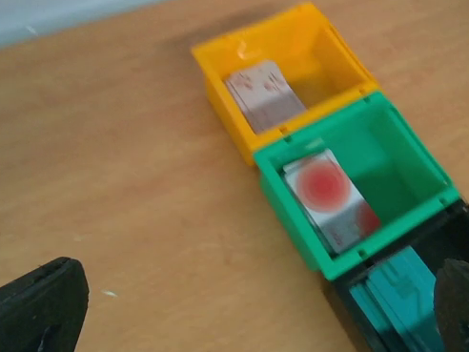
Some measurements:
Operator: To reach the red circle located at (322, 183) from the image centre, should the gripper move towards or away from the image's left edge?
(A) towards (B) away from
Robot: (B) away from
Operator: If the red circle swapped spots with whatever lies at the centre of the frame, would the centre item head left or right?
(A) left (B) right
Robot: (B) right
